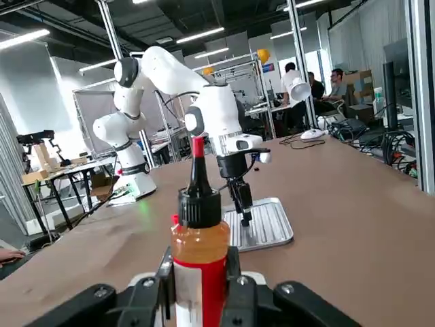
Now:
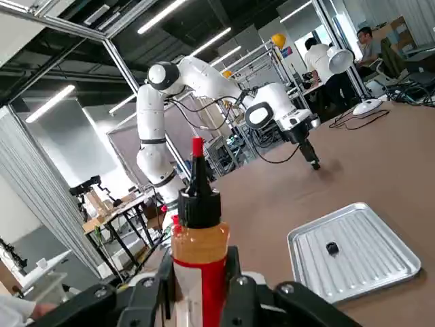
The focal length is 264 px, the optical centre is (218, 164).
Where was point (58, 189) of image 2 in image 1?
[3, 133]
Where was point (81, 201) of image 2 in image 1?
[26, 152]
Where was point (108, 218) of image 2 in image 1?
[52, 175]
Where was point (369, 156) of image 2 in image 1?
[297, 170]
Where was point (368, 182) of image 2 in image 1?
[288, 186]
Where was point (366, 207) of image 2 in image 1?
[278, 201]
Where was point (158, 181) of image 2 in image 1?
[121, 146]
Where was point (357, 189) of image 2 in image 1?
[278, 190]
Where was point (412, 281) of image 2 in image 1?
[285, 245]
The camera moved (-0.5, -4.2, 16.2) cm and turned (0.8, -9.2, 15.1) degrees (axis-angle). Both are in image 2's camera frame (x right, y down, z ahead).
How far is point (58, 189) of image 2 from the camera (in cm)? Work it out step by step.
Same point in image 1: (3, 133)
Lens distortion: small
With the camera's turn undone = (3, 133) rotated by (-0.8, 9.2, -15.1) degrees = (65, 186)
Disparity in x = 65 − 58 = 7 px, too small to triangulate
Depth by eye ≈ 347.8 cm
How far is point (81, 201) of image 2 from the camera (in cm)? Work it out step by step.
Same point in image 1: (26, 152)
Lens distortion: small
With the camera's turn undone = (26, 152) rotated by (-0.8, 9.2, -15.1) degrees = (88, 197)
Disparity in x = 88 − 81 = 7 px, too small to triangulate
Depth by eye ≈ 332.1 cm
